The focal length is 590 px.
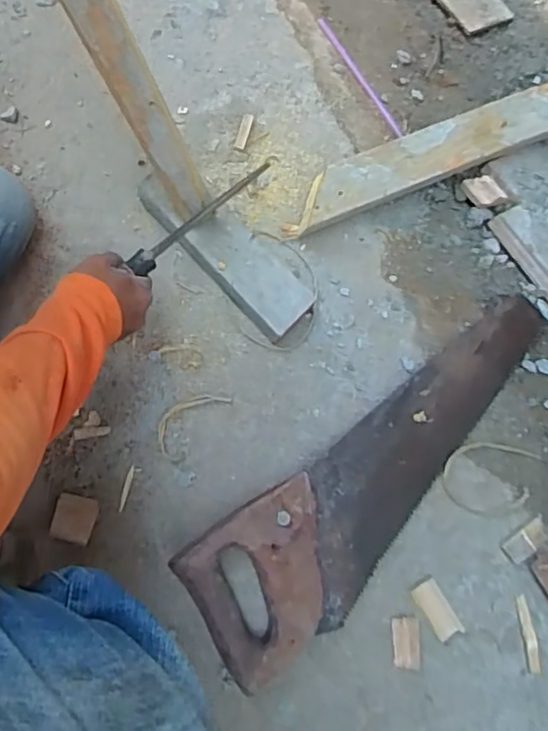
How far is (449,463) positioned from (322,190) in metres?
0.305

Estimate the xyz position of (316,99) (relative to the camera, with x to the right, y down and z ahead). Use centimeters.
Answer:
(5.2, -34.3, 71.9)

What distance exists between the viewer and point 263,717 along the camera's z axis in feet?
1.928

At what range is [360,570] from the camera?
607mm

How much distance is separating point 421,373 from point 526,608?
0.225m

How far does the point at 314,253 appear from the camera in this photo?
67.2 cm

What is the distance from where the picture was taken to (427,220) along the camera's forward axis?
2.324ft

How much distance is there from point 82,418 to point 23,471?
26.0 centimetres

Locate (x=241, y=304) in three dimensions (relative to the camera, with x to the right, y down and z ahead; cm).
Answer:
(-3.8, -7.0, 62.0)

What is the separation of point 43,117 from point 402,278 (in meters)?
0.480

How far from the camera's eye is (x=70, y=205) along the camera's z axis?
2.110 feet

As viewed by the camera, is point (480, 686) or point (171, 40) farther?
point (171, 40)

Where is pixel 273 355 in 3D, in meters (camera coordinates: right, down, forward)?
(-0.006, -0.017, 0.635)

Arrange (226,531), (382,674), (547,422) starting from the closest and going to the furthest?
(226,531) < (382,674) < (547,422)

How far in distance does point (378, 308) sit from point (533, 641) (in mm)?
329

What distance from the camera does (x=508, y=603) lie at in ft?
2.093

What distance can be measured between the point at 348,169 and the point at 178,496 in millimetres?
391

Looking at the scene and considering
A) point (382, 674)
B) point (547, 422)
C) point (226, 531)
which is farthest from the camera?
point (547, 422)

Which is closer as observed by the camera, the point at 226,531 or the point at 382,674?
the point at 226,531

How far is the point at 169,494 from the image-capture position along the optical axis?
0.596m

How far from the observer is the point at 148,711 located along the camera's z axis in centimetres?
29.1

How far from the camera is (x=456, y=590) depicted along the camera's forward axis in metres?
0.630
